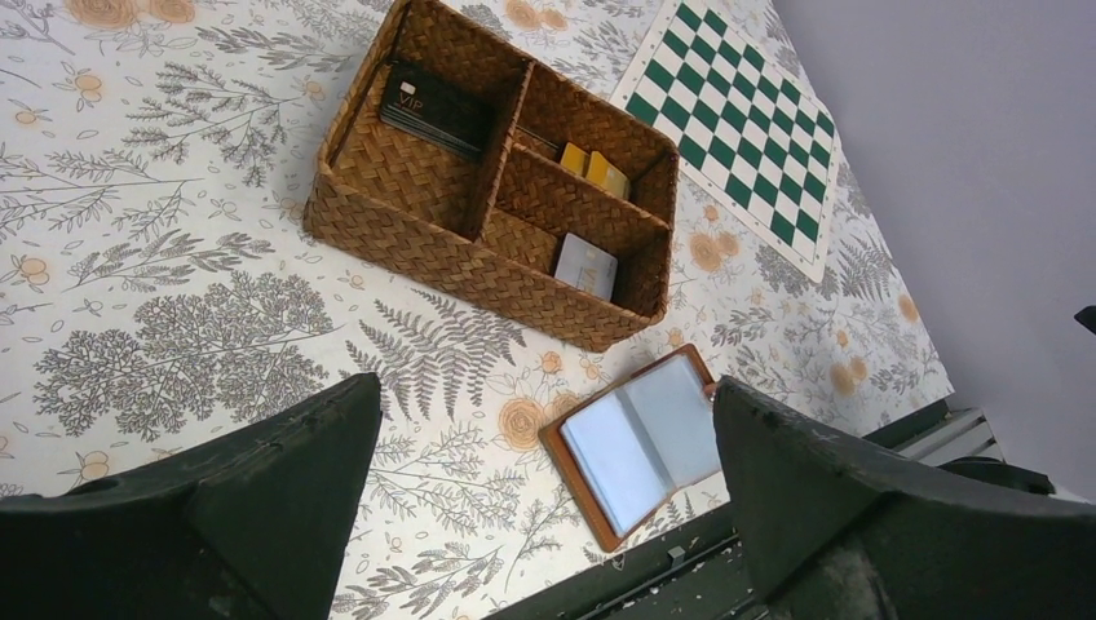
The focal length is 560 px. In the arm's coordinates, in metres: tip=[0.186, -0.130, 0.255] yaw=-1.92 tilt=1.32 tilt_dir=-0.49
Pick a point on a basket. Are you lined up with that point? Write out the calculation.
Basket: pixel (465, 252)
Going straight down, the gripper lands at: (361, 483)
Offset right in the image ≈ 0.035 m
Offset up in the image ≈ 0.140 m
Image right, in the arm's axes = (cos(yaw), sin(yaw)) = (cos(-1.92), sin(-1.92)) = (-0.342, -0.940)
Image up, in the arm's axes = (-sin(yaw), cos(yaw)) = (0.940, -0.342)
Move = offset right * image right + offset up * image up = 0.035 * (-0.342, -0.940) + 0.140 * (0.940, -0.342) = (0.120, -0.081) m
Goal = tip + move = (0.186, -0.130) + (0.120, -0.081) = (0.306, -0.211) m
Distance to move = sqrt(0.120^2 + (-0.081)^2) = 0.145 m
Lined up (within 0.02 m)? 0.145 >= 0.02, so no
